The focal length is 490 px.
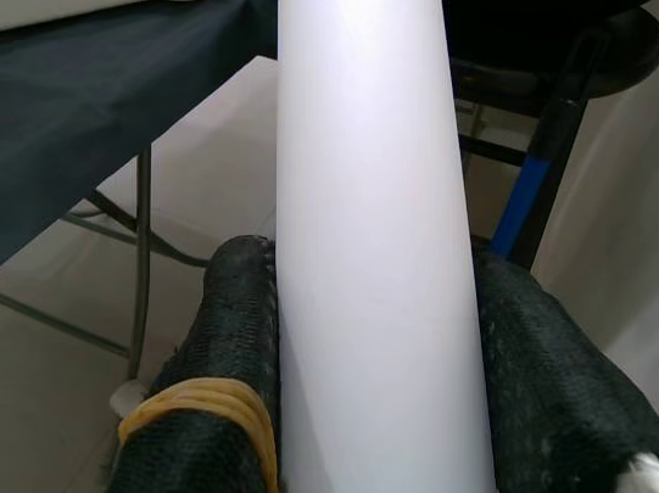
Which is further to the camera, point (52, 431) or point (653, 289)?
point (52, 431)

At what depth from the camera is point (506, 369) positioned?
69 mm

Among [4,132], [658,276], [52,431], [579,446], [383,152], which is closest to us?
[579,446]

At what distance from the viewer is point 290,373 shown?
0.073 metres

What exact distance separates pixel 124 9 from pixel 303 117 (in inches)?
14.97

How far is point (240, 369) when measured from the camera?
0.061 m

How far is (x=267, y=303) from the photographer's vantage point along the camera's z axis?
0.244 feet

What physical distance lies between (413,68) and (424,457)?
0.207 feet

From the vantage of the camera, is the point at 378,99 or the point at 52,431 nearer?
the point at 378,99

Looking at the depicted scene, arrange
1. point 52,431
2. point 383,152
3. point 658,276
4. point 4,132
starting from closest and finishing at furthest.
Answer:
point 383,152 < point 4,132 < point 658,276 < point 52,431

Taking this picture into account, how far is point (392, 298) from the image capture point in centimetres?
7.2

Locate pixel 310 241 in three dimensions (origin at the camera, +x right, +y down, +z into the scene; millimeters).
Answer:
(-3, -1, 78)

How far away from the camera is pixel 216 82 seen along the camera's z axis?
0.363 m

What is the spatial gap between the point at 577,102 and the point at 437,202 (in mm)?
316

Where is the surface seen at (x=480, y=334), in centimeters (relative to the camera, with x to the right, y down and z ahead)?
(2.4, 1.4, 7.9)

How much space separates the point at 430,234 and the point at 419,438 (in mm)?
30

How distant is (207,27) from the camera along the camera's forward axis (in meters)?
0.389

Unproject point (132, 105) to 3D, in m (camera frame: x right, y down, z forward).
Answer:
(-0.122, -0.088, 0.303)

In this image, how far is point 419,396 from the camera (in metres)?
0.069

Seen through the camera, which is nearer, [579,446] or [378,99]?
[579,446]

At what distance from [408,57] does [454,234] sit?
1.29 inches

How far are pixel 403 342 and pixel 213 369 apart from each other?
0.027m

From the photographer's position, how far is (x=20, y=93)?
288mm
